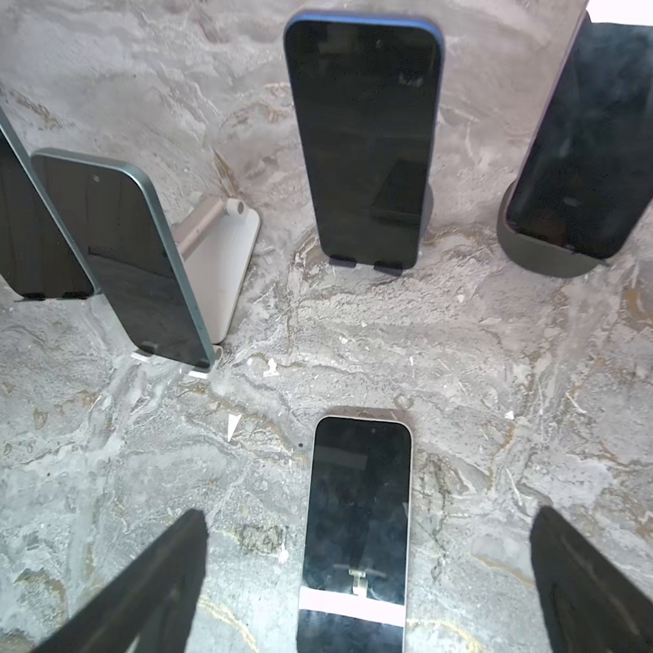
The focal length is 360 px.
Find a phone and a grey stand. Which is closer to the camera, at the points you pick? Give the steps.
Phone: pixel (365, 64), depth ≈ 15.9 cm
Grey stand: pixel (543, 262), depth ≈ 27.5 cm
Comparison: 15.9 < 27.5
Answer: phone
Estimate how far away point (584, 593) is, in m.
0.07
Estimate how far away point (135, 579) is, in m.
0.07
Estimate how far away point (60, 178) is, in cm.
19.2
